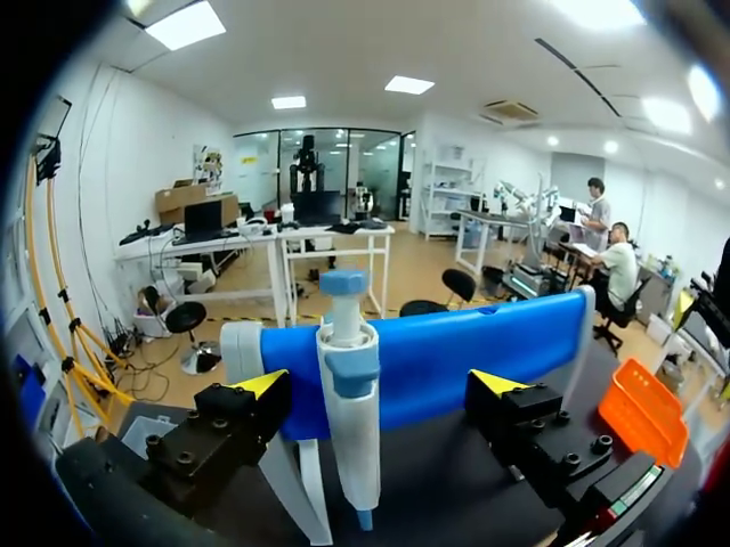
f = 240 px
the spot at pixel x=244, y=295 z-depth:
1856 mm
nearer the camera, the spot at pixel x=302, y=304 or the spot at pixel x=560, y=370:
the spot at pixel x=560, y=370
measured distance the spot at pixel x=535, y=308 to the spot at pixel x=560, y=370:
443 mm
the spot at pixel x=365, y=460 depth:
93 mm
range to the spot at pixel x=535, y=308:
148 mm
